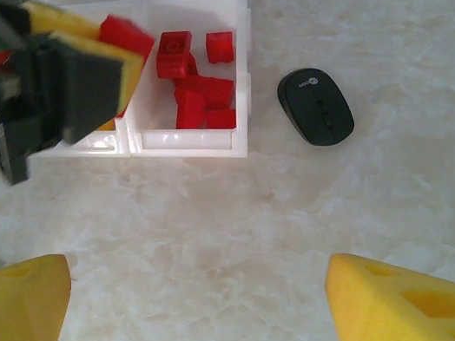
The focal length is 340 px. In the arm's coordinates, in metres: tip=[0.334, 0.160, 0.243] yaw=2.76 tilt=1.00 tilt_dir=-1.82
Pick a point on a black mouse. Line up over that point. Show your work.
Black mouse: pixel (317, 107)
Where the gripper would land: (248, 321)
Error right in the image ≈ 0.087 m
Error up in the image ≈ 0.192 m
Image right, in the arm's axes = (cos(yaw), sin(yaw)) = (cos(2.76), sin(2.76)) = (-0.928, 0.372)
Image up, in the arm's axes = (-sin(yaw), cos(yaw)) = (-0.372, -0.928)
Move = error right × image right + error up × image up = 0.087 × (-0.928, 0.372) + 0.192 × (-0.372, -0.928) = (-0.152, -0.146) m
Target = tip + move = (0.334, 0.160) + (-0.152, -0.146) = (0.182, 0.014) m
Length of the move = √((-0.152)² + (-0.146)²) = 0.211 m
Lined up to begin with (within 0.02 m)? 0.211 ≥ 0.02, so no
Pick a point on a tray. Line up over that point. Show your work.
Tray: pixel (188, 141)
Where the gripper would land: (248, 321)
Error right in the image ≈ -0.045 m
Error up in the image ≈ 0.157 m
Image right, in the arm's axes = (cos(yaw), sin(yaw)) = (cos(2.76), sin(2.76)) = (-0.928, 0.372)
Image up, in the arm's axes = (-sin(yaw), cos(yaw)) = (-0.372, -0.928)
Move = error right × image right + error up × image up = -0.045 × (-0.928, 0.372) + 0.157 × (-0.372, -0.928) = (-0.017, -0.162) m
Target = tip + move = (0.334, 0.160) + (-0.017, -0.162) = (0.317, -0.002) m
Length of the move = √((-0.017)² + (-0.162)²) = 0.163 m
Lined up to begin with (within 0.02 m)? 0.163 ≥ 0.02, so no
